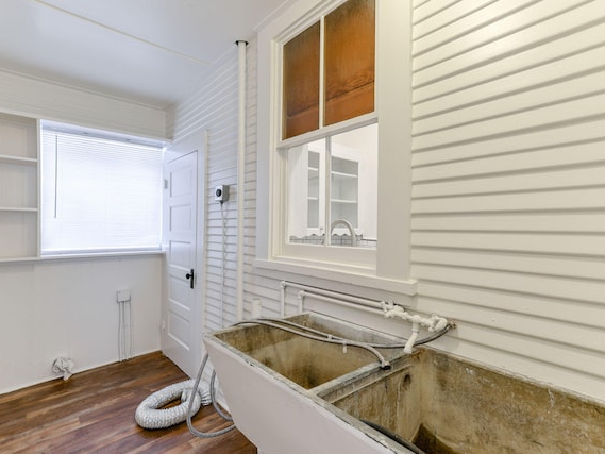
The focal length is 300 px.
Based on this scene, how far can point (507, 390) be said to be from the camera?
964 mm

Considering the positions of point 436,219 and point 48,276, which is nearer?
point 436,219

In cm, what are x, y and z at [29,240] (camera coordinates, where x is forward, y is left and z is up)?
(247, 233, -12)

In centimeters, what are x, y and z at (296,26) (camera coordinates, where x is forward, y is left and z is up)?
(173, 4, 117)

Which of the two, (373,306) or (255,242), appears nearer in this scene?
(373,306)

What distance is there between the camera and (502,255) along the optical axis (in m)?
0.98

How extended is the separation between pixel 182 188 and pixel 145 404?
5.93 ft

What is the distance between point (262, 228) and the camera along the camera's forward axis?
6.31ft

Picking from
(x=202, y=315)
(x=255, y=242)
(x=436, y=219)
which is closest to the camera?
(x=436, y=219)

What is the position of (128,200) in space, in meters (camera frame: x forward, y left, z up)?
(3.01, 1.80, 0.27)

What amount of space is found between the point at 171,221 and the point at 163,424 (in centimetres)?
179

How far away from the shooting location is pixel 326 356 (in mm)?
1327

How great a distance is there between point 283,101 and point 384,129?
0.86 m

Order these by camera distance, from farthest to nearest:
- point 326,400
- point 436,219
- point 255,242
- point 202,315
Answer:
1. point 202,315
2. point 255,242
3. point 436,219
4. point 326,400

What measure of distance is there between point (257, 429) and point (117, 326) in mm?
2555

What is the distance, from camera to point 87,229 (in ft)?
9.14

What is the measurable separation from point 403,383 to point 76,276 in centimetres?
297

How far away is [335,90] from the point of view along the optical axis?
1.57m

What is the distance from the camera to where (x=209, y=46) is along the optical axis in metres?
2.14

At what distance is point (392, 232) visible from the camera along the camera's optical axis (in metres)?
1.23

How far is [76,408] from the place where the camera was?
2184mm

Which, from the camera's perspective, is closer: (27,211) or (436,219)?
(436,219)

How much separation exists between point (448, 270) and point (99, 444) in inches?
90.5
